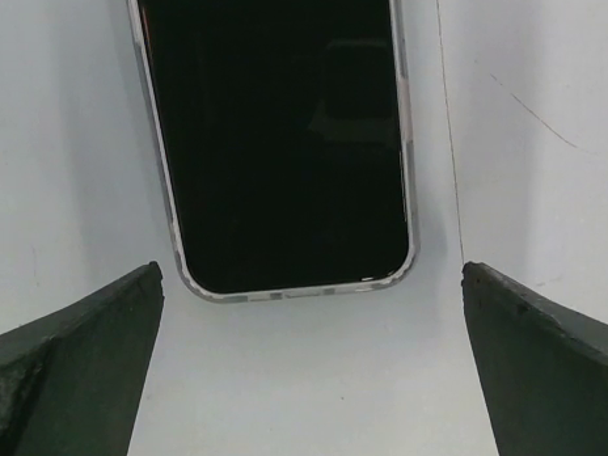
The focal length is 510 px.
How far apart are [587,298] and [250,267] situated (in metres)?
0.108

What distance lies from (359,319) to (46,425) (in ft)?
0.332

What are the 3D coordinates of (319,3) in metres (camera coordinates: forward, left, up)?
(0.138, -0.004, 0.061)

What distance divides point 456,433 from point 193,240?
4.38 inches

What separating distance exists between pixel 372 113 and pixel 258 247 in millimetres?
52

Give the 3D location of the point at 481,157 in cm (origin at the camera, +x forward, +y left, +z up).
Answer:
(15.2, -5.3, 2.1)

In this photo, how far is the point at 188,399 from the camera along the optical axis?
0.180 m

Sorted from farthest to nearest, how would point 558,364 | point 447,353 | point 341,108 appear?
1. point 447,353
2. point 341,108
3. point 558,364

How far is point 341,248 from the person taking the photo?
15.5cm

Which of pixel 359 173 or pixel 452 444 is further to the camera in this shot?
pixel 452 444

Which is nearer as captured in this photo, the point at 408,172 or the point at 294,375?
the point at 408,172

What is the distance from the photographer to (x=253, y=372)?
0.176m

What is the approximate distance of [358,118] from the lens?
0.145 m

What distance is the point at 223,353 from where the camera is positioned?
17.5 cm

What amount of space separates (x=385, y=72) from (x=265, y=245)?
6.2 centimetres

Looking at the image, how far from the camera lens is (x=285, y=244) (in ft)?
0.511

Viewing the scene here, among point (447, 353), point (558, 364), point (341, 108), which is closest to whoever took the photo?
point (558, 364)

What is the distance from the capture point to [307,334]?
0.171m

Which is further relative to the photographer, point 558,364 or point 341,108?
point 341,108

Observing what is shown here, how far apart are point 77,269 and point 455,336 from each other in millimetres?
126

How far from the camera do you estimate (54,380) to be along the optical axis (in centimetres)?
9.1

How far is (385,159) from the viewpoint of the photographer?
14.7 centimetres

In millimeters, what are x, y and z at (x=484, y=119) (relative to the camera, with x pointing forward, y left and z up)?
(149, -53, 32)
